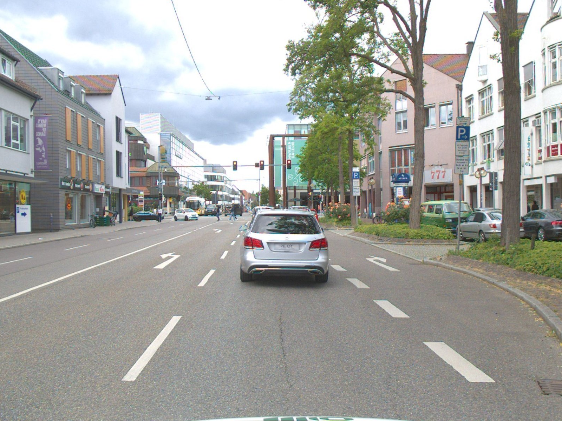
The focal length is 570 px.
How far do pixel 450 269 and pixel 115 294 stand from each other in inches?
336

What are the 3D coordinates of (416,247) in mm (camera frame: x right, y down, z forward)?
(5341, 1395, 22440)

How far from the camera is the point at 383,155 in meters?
59.6

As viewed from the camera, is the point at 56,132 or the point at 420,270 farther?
the point at 56,132

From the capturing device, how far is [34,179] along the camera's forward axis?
31361 millimetres

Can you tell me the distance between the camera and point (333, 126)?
40014 mm

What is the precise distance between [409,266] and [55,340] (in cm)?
1078

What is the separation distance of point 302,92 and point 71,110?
19532mm

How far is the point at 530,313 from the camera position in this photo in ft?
27.2

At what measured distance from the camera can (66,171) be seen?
39345mm

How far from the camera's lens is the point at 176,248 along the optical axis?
68.6ft

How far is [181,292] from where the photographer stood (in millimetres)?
10410

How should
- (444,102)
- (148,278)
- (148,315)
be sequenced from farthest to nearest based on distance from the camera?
(444,102) > (148,278) > (148,315)

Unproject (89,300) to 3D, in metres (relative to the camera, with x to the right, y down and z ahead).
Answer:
(-3.10, 1.39, 9.17)

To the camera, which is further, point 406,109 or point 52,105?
point 406,109

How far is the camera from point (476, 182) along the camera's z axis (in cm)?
4678

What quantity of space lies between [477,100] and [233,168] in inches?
1111

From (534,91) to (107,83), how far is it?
122ft

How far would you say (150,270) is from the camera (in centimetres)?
1356

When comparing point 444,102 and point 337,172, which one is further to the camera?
point 444,102

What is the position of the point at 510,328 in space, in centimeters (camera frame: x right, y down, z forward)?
(293, 144, 728)

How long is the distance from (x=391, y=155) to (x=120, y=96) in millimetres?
28047

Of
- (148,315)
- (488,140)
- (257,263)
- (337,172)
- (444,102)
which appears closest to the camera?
(148,315)
